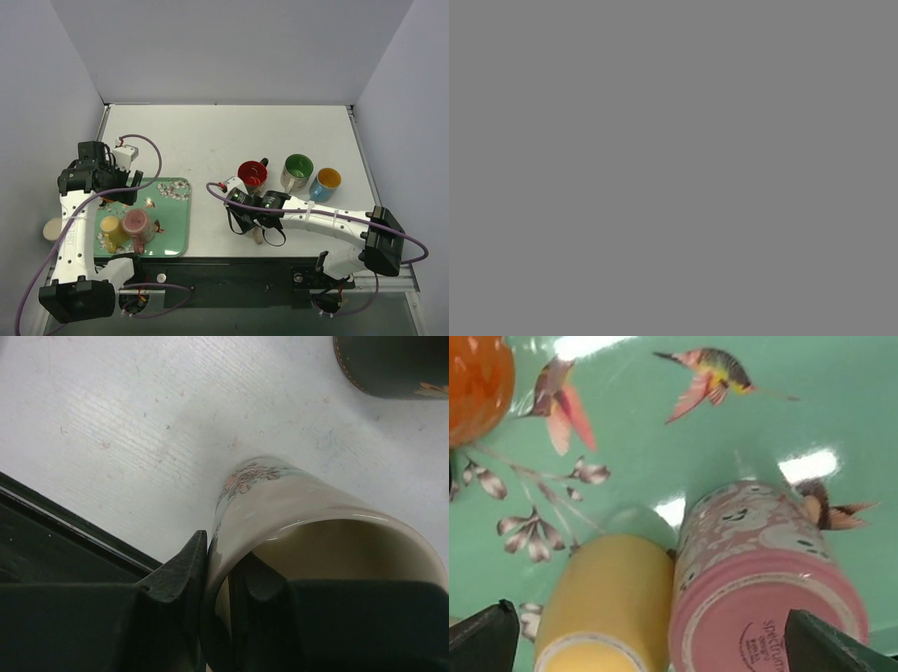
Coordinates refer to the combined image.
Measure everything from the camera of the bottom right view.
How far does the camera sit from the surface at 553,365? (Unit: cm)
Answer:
30.1
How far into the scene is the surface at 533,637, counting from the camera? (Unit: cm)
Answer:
35.2
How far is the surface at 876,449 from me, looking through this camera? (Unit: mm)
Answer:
303
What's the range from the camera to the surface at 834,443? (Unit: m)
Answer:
0.304
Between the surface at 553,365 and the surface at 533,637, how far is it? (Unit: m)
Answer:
0.181
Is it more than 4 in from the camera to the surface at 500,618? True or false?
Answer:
True
